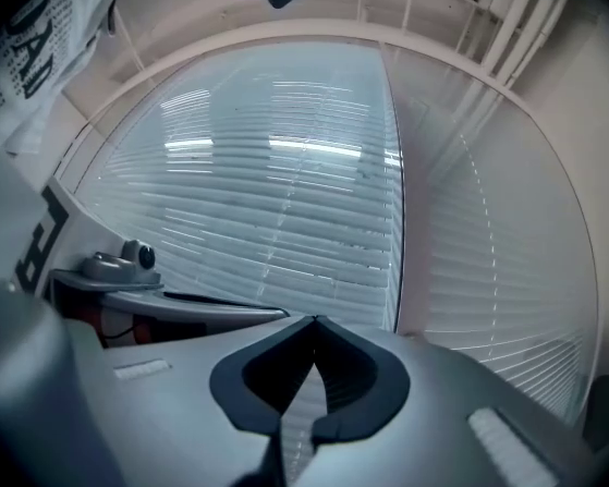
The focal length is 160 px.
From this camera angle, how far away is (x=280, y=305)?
0.635 feet

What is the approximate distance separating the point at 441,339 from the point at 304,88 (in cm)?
57.9

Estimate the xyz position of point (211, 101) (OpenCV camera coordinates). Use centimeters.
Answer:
(-28.4, -41.6, 36.1)

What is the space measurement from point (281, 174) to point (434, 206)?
0.245 metres

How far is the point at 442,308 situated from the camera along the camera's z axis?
6.54 inches

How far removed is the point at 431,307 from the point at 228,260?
275 mm

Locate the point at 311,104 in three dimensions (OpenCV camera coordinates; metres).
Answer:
(0.011, -0.315, 0.302)

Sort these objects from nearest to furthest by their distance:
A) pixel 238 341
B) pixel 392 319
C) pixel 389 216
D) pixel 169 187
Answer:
1. pixel 238 341
2. pixel 392 319
3. pixel 389 216
4. pixel 169 187

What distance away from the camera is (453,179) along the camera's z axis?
0.215 metres

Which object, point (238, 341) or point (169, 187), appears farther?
point (169, 187)

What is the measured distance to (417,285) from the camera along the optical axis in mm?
150

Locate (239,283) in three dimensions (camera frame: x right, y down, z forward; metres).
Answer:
(-0.085, 0.053, 0.206)

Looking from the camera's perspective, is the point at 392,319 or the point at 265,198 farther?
the point at 265,198

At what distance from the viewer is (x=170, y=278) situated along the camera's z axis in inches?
8.53

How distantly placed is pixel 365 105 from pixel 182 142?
44.1cm

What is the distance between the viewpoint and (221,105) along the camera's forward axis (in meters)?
0.344

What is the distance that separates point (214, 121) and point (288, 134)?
218 millimetres

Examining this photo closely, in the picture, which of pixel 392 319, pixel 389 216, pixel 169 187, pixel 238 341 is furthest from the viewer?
pixel 169 187

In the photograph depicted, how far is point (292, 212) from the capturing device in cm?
22.9

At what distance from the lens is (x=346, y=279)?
19.6cm

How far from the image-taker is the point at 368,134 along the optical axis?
261 mm

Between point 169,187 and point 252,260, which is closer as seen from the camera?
point 252,260

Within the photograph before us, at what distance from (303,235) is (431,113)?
42.8cm
